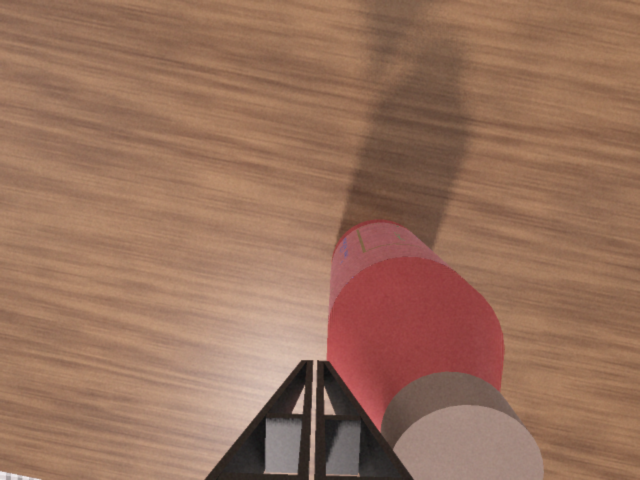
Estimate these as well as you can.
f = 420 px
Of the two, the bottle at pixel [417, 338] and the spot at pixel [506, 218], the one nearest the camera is the bottle at pixel [417, 338].
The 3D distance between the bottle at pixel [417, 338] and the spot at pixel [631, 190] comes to 211 mm.
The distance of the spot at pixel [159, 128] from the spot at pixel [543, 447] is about 310 mm.
